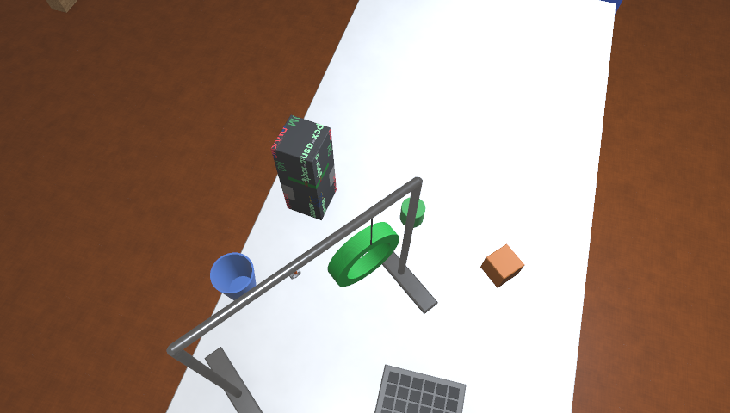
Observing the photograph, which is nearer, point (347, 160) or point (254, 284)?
point (254, 284)

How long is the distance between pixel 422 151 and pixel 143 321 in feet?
3.824

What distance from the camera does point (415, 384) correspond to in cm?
77.6

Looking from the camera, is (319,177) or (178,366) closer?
(319,177)

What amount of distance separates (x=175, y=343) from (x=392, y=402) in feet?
1.260

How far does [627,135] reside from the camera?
79.19 inches

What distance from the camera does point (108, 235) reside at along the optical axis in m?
1.793

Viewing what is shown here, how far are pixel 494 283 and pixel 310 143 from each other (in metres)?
0.397

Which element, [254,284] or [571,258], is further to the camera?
[571,258]

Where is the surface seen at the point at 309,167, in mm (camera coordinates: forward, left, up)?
(774, 86, 61)

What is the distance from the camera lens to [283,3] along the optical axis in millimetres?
2373

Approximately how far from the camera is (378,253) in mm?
746

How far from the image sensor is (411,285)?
2.815 ft

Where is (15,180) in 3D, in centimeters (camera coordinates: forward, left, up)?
(190.1, 132.8, 10.0)

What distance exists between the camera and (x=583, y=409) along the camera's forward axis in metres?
1.522

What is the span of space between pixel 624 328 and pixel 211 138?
164.6cm

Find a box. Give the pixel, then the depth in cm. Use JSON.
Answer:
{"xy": [306, 166], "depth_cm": 77.6}

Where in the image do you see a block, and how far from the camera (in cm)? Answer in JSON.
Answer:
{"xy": [502, 265], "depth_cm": 83.9}

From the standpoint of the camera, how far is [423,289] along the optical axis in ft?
2.803
